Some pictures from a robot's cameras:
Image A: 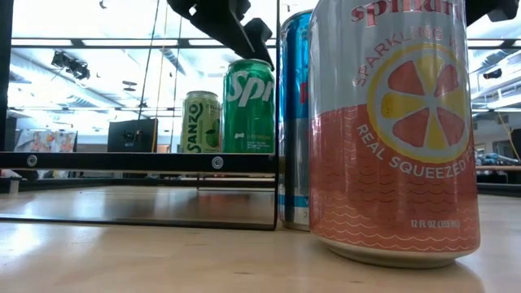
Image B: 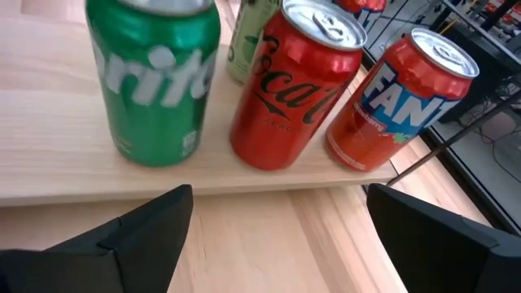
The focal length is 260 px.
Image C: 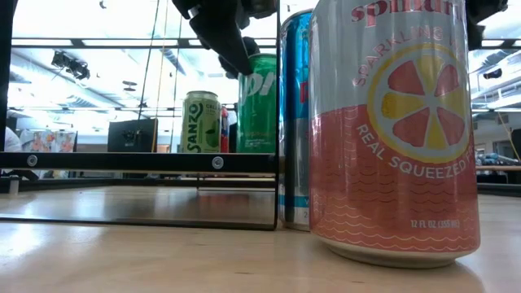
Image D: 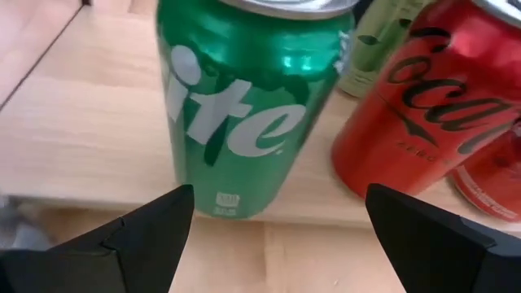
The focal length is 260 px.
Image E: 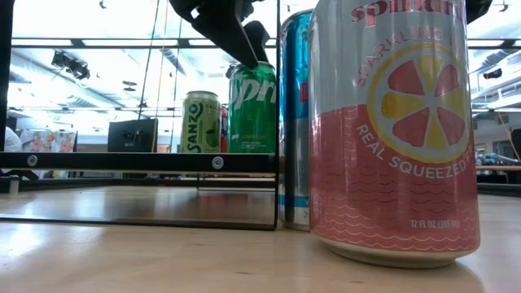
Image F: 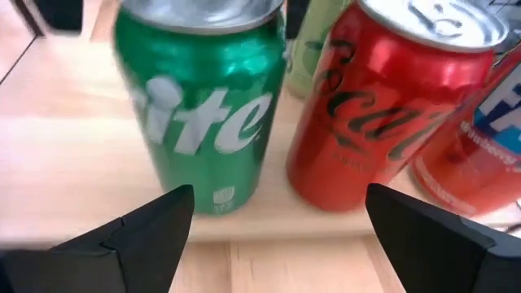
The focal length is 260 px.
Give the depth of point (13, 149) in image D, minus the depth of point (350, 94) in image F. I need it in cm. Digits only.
4.7
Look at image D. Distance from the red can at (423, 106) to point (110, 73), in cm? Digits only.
21.2
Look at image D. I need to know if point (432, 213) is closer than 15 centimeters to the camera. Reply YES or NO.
YES.
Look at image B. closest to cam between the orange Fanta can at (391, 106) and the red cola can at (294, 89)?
red cola can
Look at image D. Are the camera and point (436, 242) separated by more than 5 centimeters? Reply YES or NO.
YES.
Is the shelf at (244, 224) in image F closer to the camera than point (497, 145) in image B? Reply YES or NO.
YES.
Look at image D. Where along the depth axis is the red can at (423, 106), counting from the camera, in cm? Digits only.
11.6
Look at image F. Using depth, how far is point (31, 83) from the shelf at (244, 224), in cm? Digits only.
20.7
